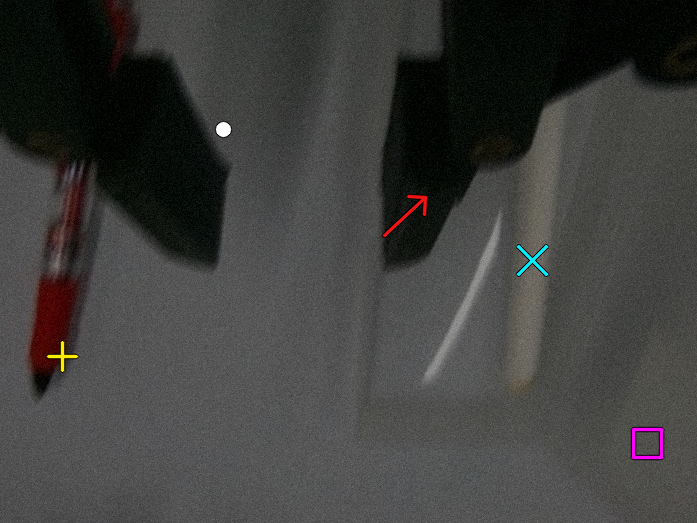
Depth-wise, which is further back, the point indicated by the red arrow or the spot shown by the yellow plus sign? The spot shown by the yellow plus sign.
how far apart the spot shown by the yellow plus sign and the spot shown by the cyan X 0.170 m.
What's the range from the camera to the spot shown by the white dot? 0.146 m.
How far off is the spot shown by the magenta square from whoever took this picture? 0.149 m.
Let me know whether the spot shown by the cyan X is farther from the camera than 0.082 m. Yes.
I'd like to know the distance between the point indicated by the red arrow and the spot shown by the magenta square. 0.129 m.
